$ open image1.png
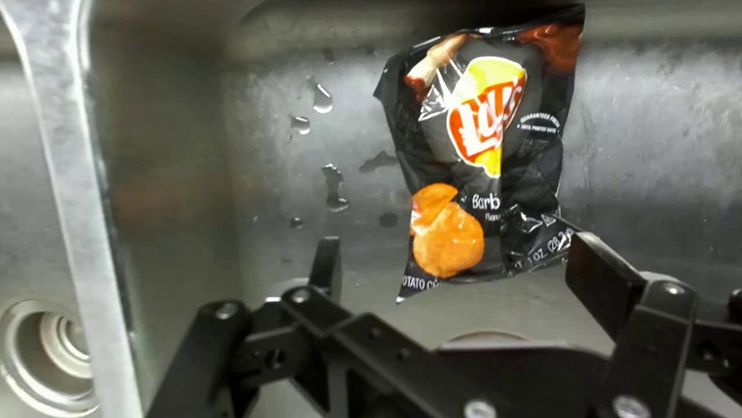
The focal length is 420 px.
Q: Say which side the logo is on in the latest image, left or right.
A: Right
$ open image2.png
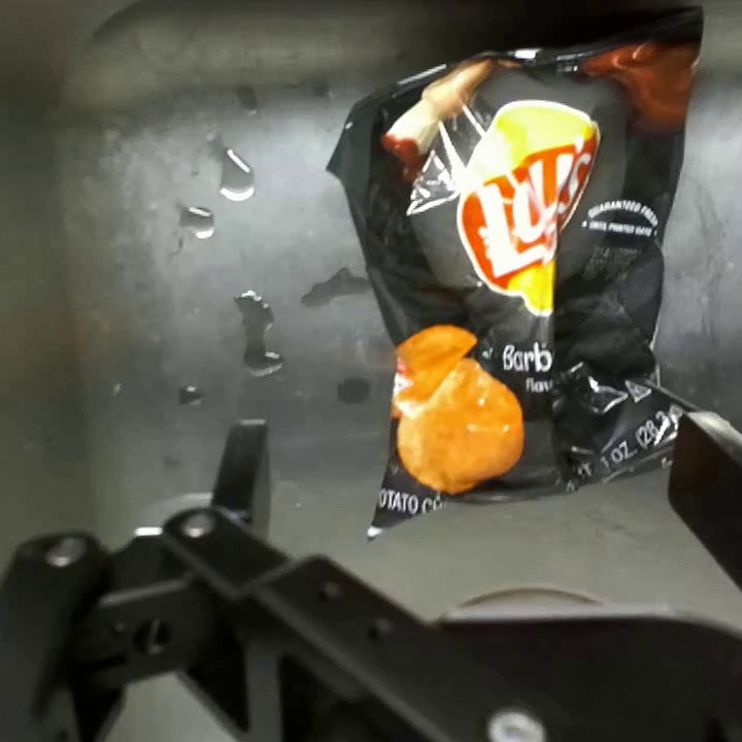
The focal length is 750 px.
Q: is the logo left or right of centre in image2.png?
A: Right
